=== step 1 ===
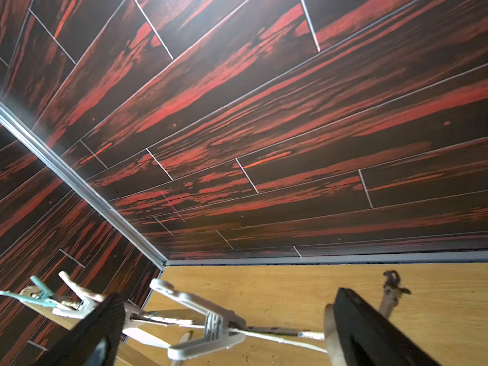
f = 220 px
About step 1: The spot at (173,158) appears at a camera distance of 577 mm.
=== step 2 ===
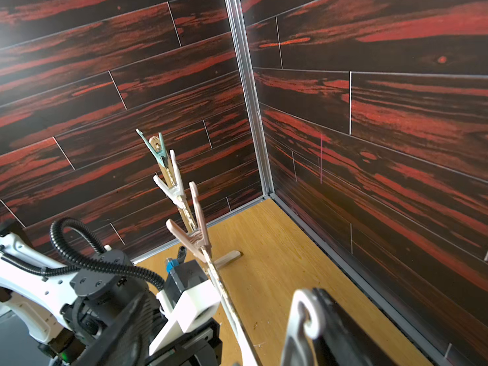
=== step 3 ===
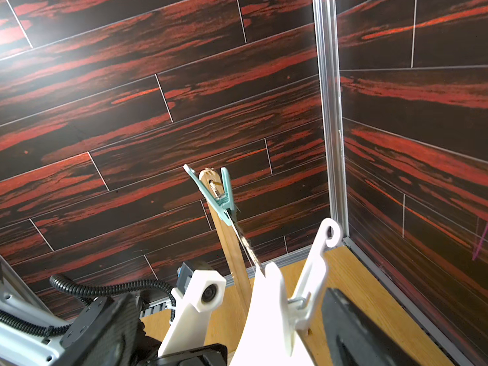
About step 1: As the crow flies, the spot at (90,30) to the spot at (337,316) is 564 mm.
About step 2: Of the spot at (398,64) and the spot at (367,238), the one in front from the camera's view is the spot at (398,64).
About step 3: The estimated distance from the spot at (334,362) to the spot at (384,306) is 614 mm.
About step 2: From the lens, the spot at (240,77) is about 803 mm away.
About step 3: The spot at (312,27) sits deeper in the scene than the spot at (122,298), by 460 mm.
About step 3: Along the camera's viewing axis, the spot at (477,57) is 298 mm out.
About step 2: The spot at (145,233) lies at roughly 906 mm from the camera.
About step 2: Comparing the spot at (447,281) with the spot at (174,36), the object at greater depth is the spot at (174,36).
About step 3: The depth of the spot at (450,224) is 413 mm.
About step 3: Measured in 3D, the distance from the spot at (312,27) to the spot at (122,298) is 654 mm.
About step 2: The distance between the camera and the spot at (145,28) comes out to 626 mm.
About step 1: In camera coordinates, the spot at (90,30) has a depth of 403 mm.
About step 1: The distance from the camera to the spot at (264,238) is 704 mm.
